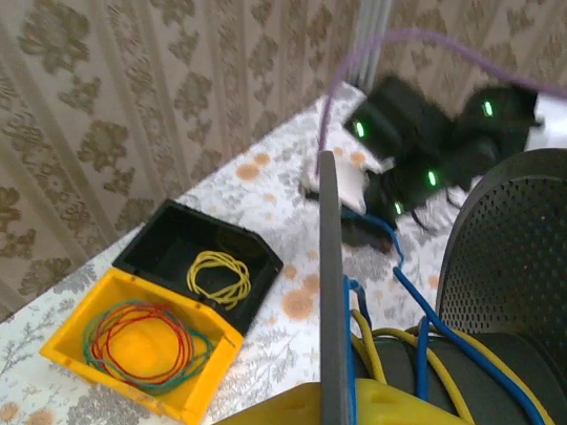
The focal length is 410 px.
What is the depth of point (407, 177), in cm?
41.7
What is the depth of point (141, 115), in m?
0.516
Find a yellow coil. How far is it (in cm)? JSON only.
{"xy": [222, 275], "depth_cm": 59.0}
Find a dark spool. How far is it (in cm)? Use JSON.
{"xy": [536, 294], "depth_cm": 12.9}
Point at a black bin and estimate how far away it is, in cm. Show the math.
Position in the image: (158, 236)
Endpoints: (143, 227), (266, 293)
Size in the image = √((266 - 143)² + (293 - 227)²) = 140 px
Physical size ≈ 18.2 cm
Distance from the camera = focal length · physical size / size in the image = 410 · 18.2 / 140 = 53.3 cm
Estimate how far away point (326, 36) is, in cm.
74.1
